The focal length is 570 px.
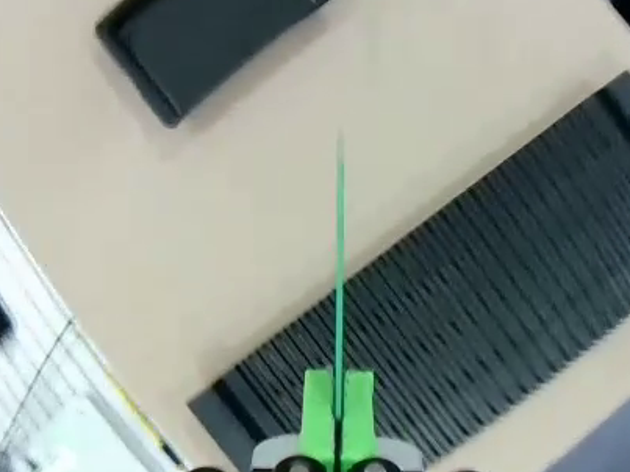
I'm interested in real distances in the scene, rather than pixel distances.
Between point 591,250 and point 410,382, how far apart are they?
0.198 meters

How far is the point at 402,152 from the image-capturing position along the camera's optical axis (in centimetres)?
48.8

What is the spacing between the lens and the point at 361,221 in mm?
493

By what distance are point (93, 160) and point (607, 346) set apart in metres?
0.525

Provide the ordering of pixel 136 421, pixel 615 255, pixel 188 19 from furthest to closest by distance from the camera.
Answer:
1. pixel 136 421
2. pixel 188 19
3. pixel 615 255

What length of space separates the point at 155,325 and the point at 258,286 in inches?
4.30

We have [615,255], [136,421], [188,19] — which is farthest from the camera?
[136,421]

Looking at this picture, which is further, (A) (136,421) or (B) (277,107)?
(A) (136,421)

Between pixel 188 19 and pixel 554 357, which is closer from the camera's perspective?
pixel 554 357

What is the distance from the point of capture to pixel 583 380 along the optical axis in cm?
47.0

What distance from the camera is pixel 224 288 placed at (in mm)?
507

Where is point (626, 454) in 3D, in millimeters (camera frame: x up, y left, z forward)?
(-611, -877, 1322)

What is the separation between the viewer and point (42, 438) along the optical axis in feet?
2.166

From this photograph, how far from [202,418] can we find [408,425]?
18.2cm

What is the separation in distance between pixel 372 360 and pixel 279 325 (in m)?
0.092

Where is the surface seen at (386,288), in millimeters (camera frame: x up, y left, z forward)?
(-44, -61, 471)

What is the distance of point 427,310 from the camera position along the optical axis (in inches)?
18.41

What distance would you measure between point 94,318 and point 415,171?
1.110 ft

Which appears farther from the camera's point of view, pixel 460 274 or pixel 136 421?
pixel 136 421

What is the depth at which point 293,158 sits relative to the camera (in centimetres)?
49.8

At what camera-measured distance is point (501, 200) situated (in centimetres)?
45.7

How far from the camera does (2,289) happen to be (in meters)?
0.677

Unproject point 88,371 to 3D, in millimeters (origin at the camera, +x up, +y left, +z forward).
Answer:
(-172, 292, 664)
